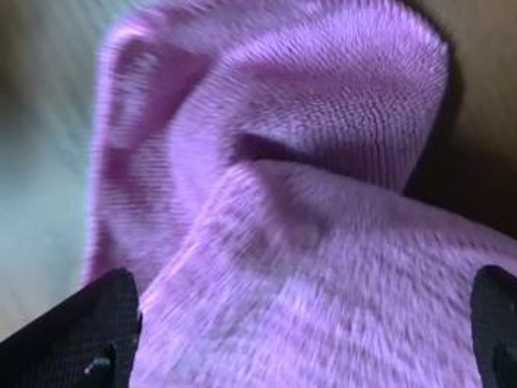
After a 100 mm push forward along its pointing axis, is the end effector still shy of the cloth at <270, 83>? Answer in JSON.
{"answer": false}
